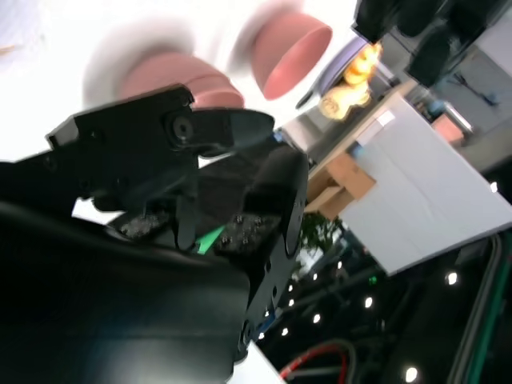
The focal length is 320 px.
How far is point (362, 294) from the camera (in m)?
4.327
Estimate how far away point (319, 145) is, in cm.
175.0
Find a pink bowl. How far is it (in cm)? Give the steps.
Position in the image: (292, 42)
Edges: (259, 86), (311, 17)
Size in pixels = √((311 - 259)² + (86 - 17)²) = 86 px
Real size ≈ 10.2 cm
Distance from the camera = focal length · real size / size in pixels = 320 · 10.2 / 86 = 38.0 cm
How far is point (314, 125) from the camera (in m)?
1.743
